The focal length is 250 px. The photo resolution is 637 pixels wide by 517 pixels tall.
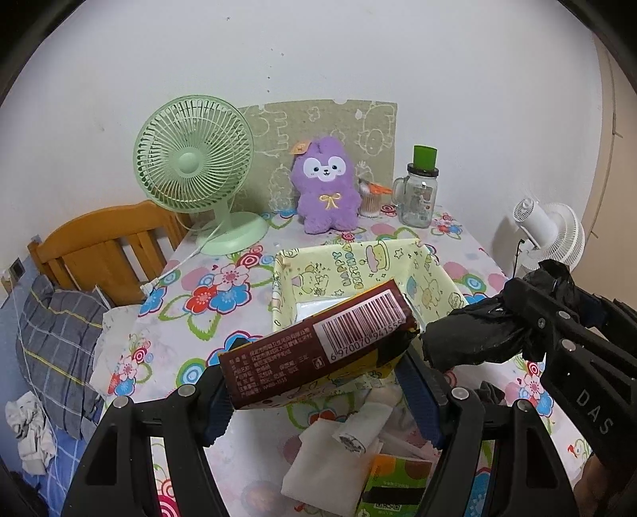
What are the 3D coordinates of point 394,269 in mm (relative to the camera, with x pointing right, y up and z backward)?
(102, 12, -332)

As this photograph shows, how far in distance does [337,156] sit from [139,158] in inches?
15.82

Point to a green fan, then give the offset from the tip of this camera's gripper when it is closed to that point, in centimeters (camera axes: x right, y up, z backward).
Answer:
(195, 159), offset (-19.5, 21.9, -18.2)

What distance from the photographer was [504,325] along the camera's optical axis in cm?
11.4

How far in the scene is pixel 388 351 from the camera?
0.09m

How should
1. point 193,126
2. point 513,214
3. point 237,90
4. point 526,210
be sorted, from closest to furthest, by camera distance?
point 193,126, point 237,90, point 526,210, point 513,214

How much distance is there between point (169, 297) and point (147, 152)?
0.26 metres

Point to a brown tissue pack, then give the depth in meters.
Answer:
(319,350), 0.079 meters

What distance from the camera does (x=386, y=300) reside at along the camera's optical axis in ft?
0.27

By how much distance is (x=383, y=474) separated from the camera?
15.4cm

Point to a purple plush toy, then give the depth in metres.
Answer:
[327, 187], 0.480 metres

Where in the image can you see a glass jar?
[418, 197]

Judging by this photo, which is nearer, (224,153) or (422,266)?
(422,266)

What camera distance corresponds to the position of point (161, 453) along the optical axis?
0.593 ft

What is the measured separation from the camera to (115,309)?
1.638 ft

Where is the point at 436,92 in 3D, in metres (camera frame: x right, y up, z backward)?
(0.292, 0.470, -0.435)

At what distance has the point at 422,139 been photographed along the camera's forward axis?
523mm

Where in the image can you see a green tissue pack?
(394, 489)

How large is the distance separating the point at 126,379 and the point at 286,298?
27.9cm

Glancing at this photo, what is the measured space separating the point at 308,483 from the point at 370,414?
0.297 feet

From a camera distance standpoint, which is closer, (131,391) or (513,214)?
(131,391)

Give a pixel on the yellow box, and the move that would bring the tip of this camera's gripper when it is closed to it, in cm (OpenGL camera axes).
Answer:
[432, 275], offset (13.6, 3.8, -14.8)

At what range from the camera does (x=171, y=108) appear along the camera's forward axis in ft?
0.84
